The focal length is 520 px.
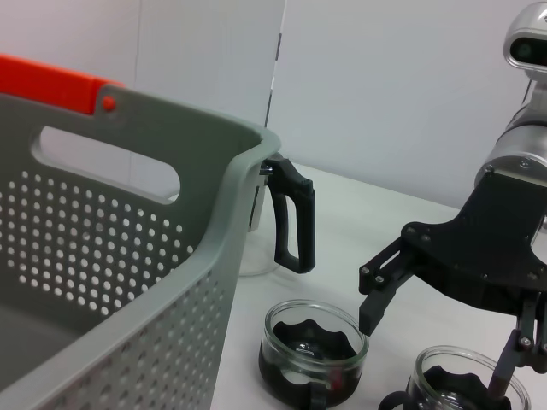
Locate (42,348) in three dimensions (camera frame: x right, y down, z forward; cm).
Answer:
(-15.7, 9.8, 36.7)

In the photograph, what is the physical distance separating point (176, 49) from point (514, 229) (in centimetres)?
41.9

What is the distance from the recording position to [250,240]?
0.522 metres

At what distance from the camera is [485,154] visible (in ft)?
2.609

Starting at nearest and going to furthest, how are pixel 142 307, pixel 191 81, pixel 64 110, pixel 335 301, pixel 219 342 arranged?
pixel 142 307
pixel 219 342
pixel 64 110
pixel 335 301
pixel 191 81

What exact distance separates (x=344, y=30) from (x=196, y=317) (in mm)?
674

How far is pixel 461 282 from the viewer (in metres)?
0.315

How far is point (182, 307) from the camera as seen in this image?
210 millimetres

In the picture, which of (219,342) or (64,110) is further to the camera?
(64,110)

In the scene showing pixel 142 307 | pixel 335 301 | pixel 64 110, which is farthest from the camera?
pixel 335 301

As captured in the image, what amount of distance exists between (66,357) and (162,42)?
1.559 ft

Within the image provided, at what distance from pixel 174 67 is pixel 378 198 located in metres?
0.376

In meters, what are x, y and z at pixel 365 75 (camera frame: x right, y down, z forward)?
(0.152, -0.208, 0.815)

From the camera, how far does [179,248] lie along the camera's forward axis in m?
0.320

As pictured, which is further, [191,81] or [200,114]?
[191,81]

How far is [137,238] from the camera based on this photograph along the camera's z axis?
1.095ft

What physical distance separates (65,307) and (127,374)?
21.3 cm

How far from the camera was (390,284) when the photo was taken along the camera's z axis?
13.34 inches

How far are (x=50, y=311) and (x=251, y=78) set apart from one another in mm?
508

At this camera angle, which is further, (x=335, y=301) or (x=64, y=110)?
(x=335, y=301)

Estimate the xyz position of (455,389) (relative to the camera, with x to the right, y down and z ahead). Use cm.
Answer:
(12.8, 12.4, 36.0)

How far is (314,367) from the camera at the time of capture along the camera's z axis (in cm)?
33.8

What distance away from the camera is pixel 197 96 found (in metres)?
0.662
